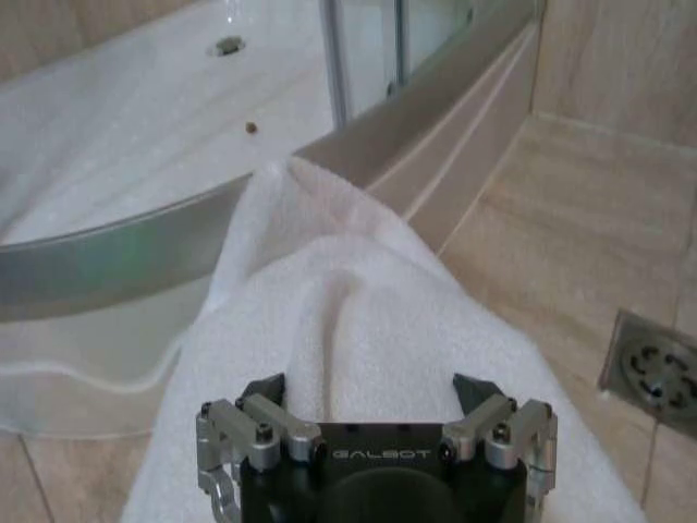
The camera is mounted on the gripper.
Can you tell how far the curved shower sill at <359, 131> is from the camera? I'd say 372 millimetres.
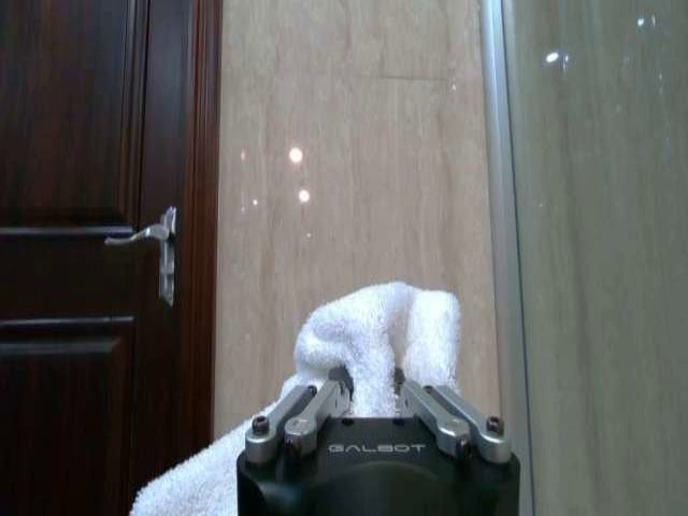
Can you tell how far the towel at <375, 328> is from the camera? I'd say 186 millimetres.
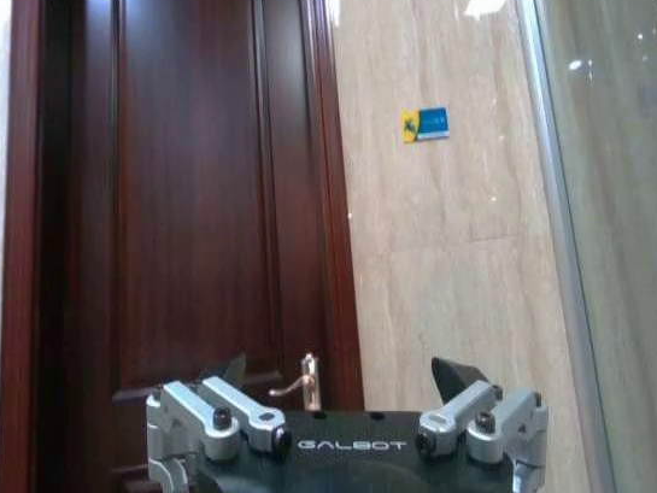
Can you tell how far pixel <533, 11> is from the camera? I'd say 1020 millimetres.
